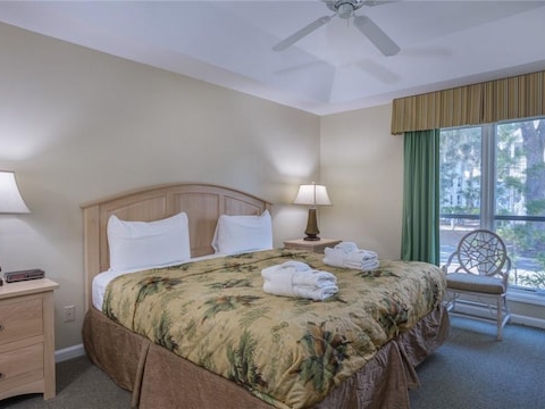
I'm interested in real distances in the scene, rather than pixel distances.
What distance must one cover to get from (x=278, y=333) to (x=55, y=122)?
93.9 inches

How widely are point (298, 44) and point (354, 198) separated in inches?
85.0

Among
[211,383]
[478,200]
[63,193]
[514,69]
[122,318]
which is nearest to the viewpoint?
[211,383]

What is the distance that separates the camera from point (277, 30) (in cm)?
333

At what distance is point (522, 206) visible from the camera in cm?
360

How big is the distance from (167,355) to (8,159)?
1811 mm

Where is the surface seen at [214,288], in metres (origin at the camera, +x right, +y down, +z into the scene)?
(-0.36, 0.51, 2.15)

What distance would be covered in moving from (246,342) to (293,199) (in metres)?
3.34

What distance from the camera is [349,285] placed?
2219 mm

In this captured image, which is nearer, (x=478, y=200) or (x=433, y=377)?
(x=433, y=377)

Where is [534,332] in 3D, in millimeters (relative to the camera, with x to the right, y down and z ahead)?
(2515, 1227, 3291)

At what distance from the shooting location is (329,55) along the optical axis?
389 cm

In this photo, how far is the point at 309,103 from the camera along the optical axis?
4507 millimetres

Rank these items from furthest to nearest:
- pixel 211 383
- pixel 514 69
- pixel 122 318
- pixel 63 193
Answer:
pixel 514 69 > pixel 63 193 > pixel 122 318 > pixel 211 383

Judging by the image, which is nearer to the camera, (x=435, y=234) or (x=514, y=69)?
(x=514, y=69)

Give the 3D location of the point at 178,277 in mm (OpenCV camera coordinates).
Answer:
(-647, 508, 2426)

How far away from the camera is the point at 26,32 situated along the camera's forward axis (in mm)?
2557

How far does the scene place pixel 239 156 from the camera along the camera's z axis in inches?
159

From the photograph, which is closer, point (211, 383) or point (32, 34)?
point (211, 383)

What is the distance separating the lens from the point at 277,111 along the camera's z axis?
14.7 feet

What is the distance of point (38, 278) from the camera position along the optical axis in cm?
240

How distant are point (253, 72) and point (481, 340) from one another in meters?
3.32

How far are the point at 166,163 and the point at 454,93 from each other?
10.4 feet
